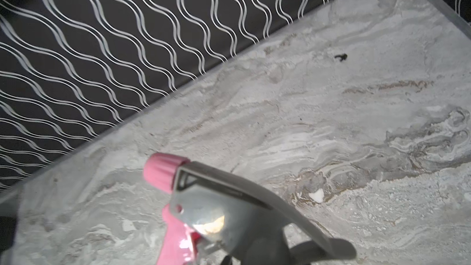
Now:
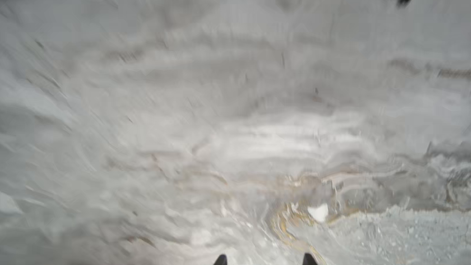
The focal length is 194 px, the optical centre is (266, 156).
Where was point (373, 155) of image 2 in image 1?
[347, 149]
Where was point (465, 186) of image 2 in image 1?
[425, 154]
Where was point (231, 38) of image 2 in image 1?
[247, 105]
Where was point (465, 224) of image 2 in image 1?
[436, 183]
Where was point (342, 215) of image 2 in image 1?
[335, 194]
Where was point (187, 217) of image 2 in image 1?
hidden
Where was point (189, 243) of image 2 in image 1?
hidden
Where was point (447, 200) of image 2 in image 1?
[414, 168]
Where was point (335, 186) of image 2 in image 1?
[325, 175]
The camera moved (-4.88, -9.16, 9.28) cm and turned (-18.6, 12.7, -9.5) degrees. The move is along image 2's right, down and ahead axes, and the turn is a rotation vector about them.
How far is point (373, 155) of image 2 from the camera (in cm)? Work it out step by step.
Same point in image 1: (347, 149)
Lens distortion: small
With the camera's turn undone = (347, 149) rotated by (18.6, -12.7, 9.5) degrees = (308, 96)
Parallax in x = 308 - 373 = -65 px
Pixels from centre = 308 - 266 = 42 px
Depth = (focal length * move right - pixels from centre * move ahead) / parallax = (194 * (-4.88) - 42 * 9.28) / (-65) = (-946.72 - 389.76) / (-65) = -1336.48 / (-65) = 20.6 cm
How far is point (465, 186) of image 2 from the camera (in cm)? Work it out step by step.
Same point in image 1: (425, 154)
Lens distortion: small
With the camera's turn undone = (425, 154) rotated by (18.6, -12.7, 9.5) degrees = (370, 114)
Parallax in x = 370 - 465 = -95 px
Pixels from centre = 370 - 266 = 104 px
Depth = (focal length * move right - pixels from centre * move ahead) / parallax = (194 * (-4.88) - 104 * 9.28) / (-95) = (-946.72 - 965.12) / (-95) = -1911.84 / (-95) = 20.1 cm
